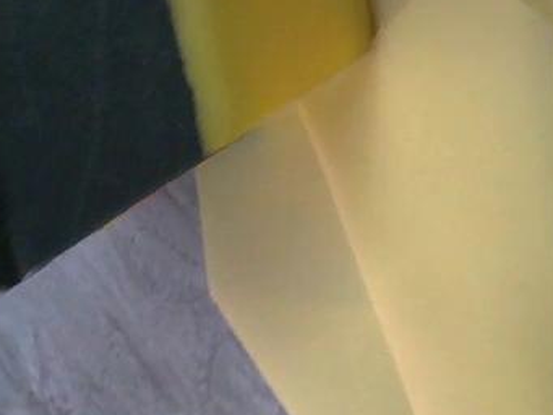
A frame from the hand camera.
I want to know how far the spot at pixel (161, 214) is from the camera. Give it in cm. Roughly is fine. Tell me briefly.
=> 18 cm, roughly.
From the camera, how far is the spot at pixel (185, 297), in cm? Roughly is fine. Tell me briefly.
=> I'd estimate 17 cm.
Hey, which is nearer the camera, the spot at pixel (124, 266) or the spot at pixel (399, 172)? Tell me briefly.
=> It's the spot at pixel (399, 172).
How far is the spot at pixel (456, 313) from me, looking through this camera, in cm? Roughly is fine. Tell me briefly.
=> 11 cm, roughly.
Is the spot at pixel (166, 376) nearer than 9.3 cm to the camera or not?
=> no
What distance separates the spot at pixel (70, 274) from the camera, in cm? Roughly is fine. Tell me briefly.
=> Approximately 23 cm.
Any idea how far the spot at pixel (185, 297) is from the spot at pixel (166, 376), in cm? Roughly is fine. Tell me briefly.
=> Around 3 cm.
